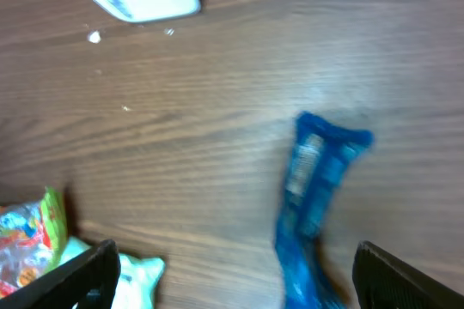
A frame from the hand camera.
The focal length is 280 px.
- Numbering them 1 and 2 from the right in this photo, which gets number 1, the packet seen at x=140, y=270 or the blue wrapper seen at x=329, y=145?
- The blue wrapper.
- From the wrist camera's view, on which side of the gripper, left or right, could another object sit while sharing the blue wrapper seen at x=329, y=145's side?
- Right.
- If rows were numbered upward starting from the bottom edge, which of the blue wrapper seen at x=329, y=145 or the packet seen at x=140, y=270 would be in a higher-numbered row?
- The blue wrapper.
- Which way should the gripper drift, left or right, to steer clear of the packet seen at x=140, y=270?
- Right.
